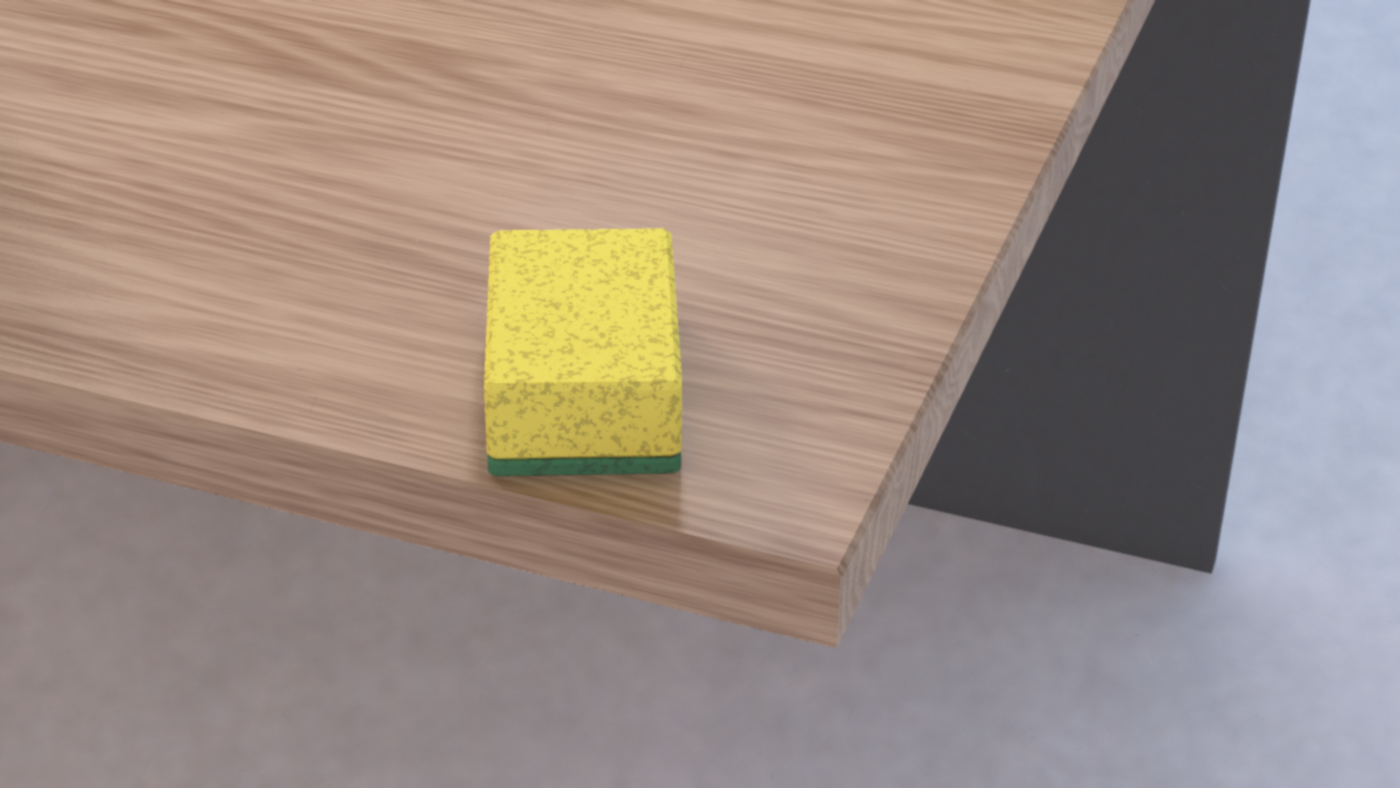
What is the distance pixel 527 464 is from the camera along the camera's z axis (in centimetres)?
77.0

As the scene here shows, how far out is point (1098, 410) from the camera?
79.97 inches

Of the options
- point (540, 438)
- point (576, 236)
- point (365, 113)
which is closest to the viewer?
point (540, 438)

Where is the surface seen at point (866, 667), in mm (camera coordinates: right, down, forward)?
(130, 214, 1979)

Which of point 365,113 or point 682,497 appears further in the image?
point 365,113

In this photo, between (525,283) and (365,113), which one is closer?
(525,283)

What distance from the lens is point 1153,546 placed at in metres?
2.086

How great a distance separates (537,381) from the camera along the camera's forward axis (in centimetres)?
75.5

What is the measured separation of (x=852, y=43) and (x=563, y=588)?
1097mm

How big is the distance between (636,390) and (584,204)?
16.6 centimetres

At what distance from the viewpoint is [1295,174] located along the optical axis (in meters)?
2.619

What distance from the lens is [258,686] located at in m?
1.951

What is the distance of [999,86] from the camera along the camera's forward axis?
98.3 centimetres

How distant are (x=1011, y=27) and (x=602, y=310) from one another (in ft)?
1.016

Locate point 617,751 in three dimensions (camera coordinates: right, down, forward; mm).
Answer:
(-62, 268, 1897)

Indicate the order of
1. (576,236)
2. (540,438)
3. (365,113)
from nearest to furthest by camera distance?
(540,438) < (576,236) < (365,113)

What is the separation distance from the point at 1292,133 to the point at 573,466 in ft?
6.739

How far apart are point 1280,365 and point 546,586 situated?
738mm

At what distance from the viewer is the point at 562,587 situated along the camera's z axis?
6.738 feet

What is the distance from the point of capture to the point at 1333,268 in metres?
2.470

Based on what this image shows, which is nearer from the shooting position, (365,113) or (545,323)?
(545,323)

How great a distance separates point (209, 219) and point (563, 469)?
199 mm

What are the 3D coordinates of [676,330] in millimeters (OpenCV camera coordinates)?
(-7, -20, 781)
